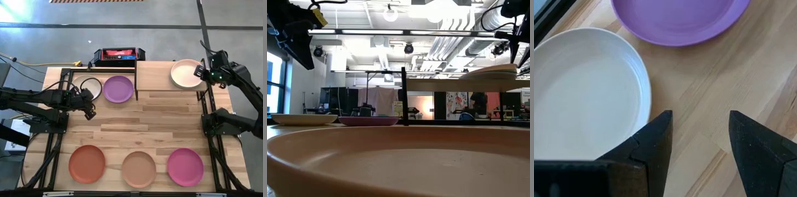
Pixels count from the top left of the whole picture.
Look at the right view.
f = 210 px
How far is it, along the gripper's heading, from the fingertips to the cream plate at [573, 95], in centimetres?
16.9 cm
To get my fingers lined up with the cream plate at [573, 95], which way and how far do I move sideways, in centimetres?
16.5 cm left
